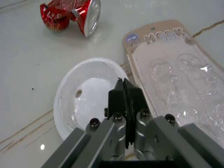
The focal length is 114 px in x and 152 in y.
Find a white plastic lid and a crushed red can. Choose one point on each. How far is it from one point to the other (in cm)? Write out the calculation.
White plastic lid: pixel (85, 101), depth ~ 15.4 cm
Crushed red can: pixel (70, 14), depth ~ 19.7 cm
Difference across the image ~ 11.6 cm
Depth difference = 19.7 - 15.4 = 4.3 cm
Straight-line distance = sqrt(difference across the image**2 + depth difference**2) = sqrt(11.6**2 + 4.3**2) = 12.4 cm
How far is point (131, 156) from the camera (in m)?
0.125
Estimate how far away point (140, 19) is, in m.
0.219
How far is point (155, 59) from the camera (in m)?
0.170
